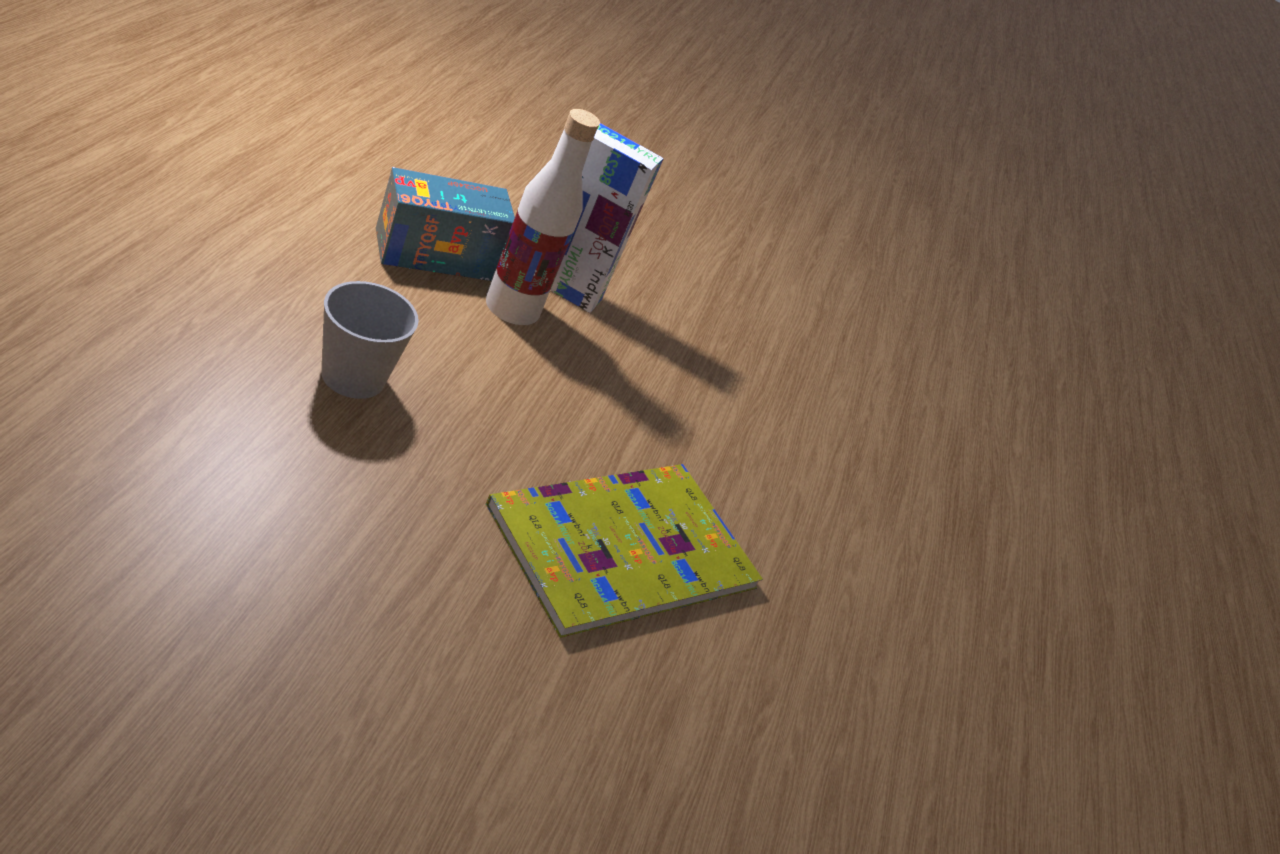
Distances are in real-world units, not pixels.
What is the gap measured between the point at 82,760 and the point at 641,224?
938 mm

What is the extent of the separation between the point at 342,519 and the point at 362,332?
0.682 ft

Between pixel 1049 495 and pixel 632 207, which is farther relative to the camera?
pixel 1049 495

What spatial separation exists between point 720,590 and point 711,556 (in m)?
0.04

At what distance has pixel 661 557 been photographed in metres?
1.01

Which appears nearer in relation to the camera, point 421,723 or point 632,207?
point 421,723

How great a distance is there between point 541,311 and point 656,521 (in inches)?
11.68

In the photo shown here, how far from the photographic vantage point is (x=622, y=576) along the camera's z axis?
979 mm

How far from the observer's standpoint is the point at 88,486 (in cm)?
86.3

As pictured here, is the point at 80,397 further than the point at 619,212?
No

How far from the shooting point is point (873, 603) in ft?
3.59

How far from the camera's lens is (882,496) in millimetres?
1223

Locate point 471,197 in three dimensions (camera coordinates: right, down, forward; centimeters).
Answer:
(-17.6, -23.9, 120.2)

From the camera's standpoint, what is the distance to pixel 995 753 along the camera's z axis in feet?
3.31

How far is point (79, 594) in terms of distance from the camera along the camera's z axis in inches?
31.33

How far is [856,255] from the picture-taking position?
161.3 centimetres

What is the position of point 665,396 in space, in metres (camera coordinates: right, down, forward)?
(0.027, -0.032, 1.210)
